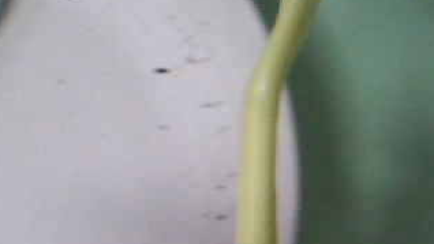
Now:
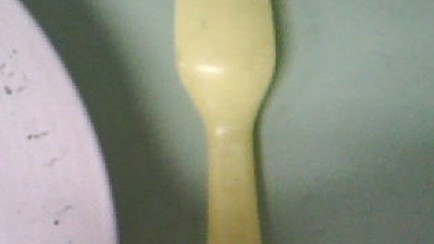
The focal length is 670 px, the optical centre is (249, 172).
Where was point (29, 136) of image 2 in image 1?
[204, 105]
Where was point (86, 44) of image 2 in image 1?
hidden
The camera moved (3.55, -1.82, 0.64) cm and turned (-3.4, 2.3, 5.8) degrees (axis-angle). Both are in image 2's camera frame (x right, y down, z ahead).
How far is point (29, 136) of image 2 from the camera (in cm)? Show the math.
In image 1: (204, 105)
Lens distortion: small
Corrected for the turn = (204, 105) rotated by (3.4, -2.3, -5.8) degrees = (168, 71)
Shift in x = 168 - 29 = 139 px
Pixels from centre = 168 - 249 = -81 px
Depth = (focal length · move right - pixels from centre · move ahead) / shift = (670 · 3.55 - (-81) · 0.64) / 139 = (2378.5 - (-51.84)) / 139 = 2430.34 / 139 = 17.5 cm
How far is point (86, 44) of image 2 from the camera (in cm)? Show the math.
In image 1: hidden, so can't triangulate
Depth by eye ≈ 18.2 cm
